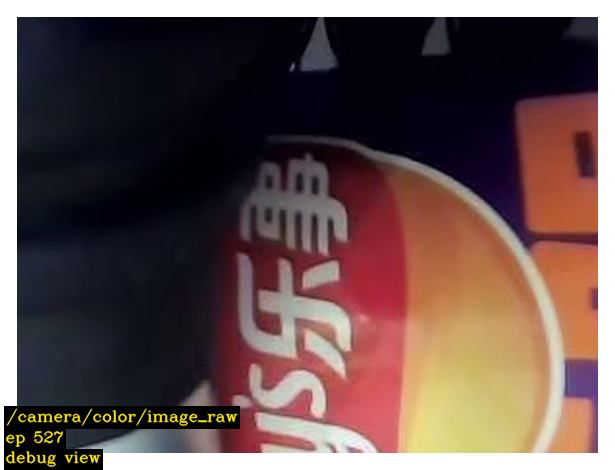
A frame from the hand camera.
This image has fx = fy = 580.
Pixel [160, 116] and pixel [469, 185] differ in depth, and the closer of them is pixel [160, 116].
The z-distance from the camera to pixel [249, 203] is 80 millimeters.
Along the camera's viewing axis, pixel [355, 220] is 79 millimeters out.
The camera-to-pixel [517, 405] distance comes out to 76 millimeters.
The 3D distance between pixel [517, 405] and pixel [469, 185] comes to 29 millimeters.
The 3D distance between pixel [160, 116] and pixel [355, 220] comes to 35 millimeters.
